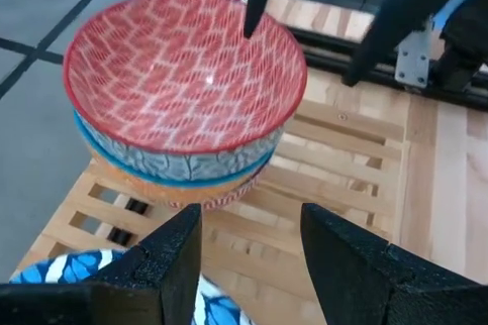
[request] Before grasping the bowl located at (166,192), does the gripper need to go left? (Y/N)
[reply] Y
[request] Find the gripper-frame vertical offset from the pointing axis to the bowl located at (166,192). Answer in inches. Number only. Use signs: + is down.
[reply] 0.9
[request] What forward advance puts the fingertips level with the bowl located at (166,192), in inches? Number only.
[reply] 2.8
